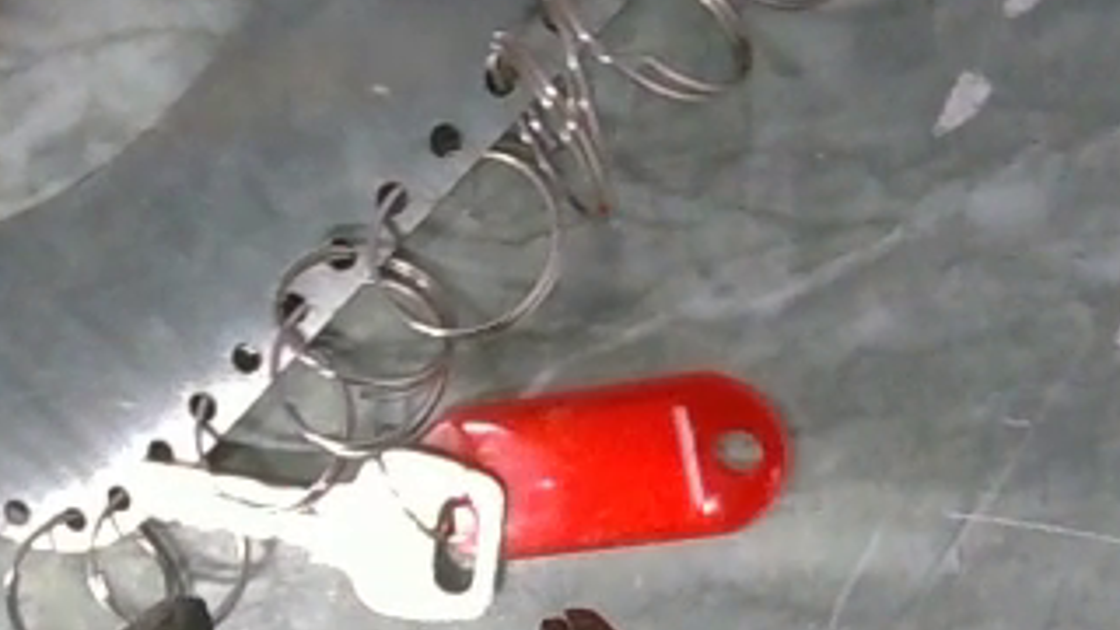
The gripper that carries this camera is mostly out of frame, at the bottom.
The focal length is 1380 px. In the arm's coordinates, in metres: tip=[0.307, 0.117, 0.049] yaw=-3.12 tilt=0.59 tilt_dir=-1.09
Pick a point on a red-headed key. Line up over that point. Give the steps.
Red-headed key: at (649, 460)
Where the gripper would land: (484, 498)
Offset right in the image ~ 0.021 m
Offset up in the image ~ 0.008 m
Image right, in the arm's axes = (cos(yaw), sin(yaw)) = (cos(-3.12), sin(-3.12)) = (-1.000, -0.022)
Image up, in the arm's axes = (-sin(yaw), cos(yaw)) = (0.022, -1.000)
Move = offset right * image right + offset up * image up = 0.021 * (-1.000, -0.022) + 0.008 * (0.022, -1.000) = (-0.021, -0.008) m
Goal = tip + move = (0.307, 0.117) + (-0.021, -0.008) = (0.286, 0.109) m
Length of the move = sqrt((-0.021)**2 + (-0.008)**2) = 0.022 m
Lined up before moving (within 0.02 m)? 0.022 >= 0.02, so no
